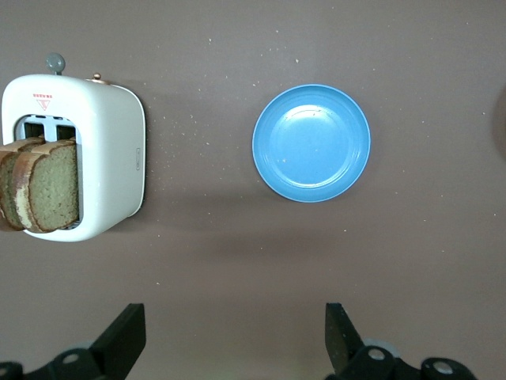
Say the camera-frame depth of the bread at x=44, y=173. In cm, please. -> 35.1 centimeters
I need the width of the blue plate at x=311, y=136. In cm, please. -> 19.9 centimeters
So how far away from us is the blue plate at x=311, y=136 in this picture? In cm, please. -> 53.2 centimeters
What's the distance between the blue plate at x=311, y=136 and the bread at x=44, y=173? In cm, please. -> 39.4 centimeters
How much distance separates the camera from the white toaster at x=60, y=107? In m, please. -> 0.380 meters
